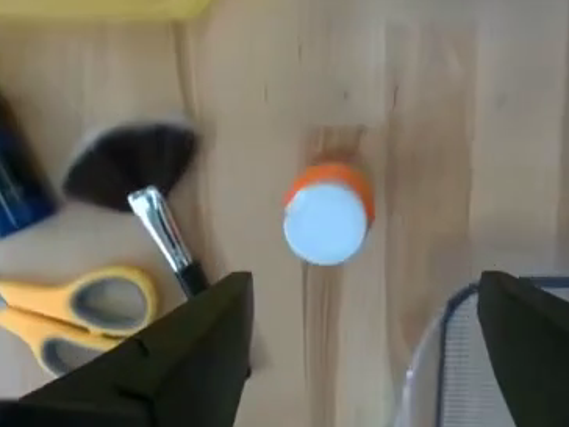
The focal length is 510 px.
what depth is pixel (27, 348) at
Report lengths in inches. Roughly 11.7 inches from the viewpoint.
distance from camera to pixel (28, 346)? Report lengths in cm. Maybe 29.8 centimeters.
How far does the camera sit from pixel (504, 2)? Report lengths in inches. I'd estimate 9.0 inches.
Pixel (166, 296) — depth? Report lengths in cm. The camera is 28.1 centimeters from pixel (166, 296).
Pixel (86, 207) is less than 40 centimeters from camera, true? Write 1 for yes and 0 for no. 1
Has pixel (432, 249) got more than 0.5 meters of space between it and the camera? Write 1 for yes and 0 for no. 0
